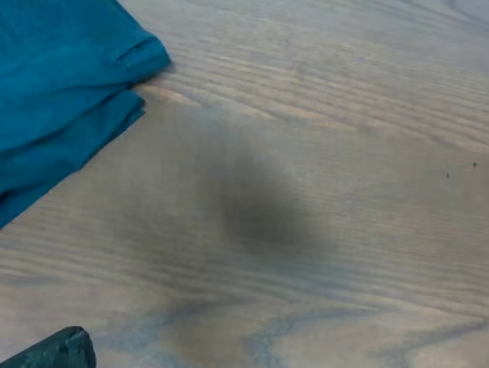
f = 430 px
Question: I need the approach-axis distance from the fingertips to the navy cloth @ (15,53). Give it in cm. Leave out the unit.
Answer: 30.9

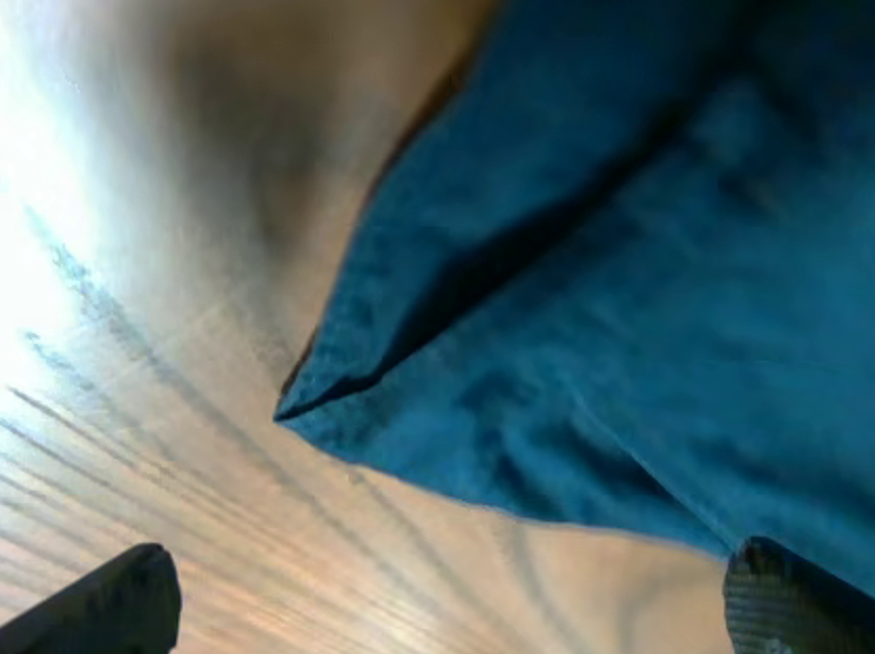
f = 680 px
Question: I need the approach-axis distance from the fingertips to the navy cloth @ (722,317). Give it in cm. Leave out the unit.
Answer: 7.9

